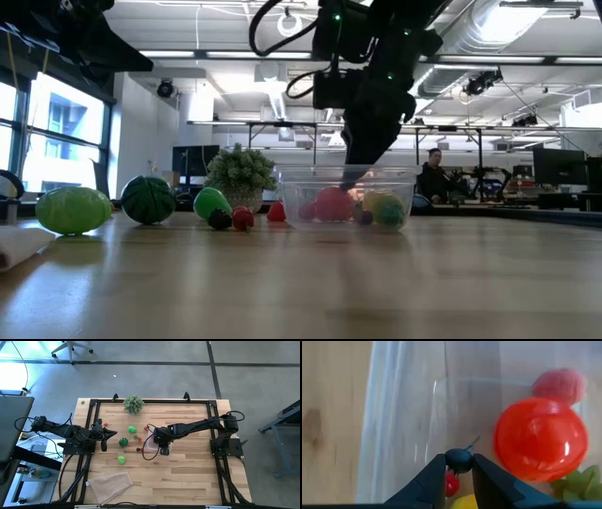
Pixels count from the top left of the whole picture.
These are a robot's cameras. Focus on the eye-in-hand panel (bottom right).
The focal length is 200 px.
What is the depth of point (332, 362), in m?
0.160
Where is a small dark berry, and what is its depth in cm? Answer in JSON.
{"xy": [458, 459], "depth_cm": 10.2}
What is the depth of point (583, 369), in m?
0.155
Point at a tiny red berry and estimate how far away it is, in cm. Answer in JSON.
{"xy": [452, 483], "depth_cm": 14.4}
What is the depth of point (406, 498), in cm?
6.1
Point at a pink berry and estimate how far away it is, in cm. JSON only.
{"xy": [559, 383], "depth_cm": 12.8}
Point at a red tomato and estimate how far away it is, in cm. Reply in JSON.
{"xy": [541, 439], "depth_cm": 10.9}
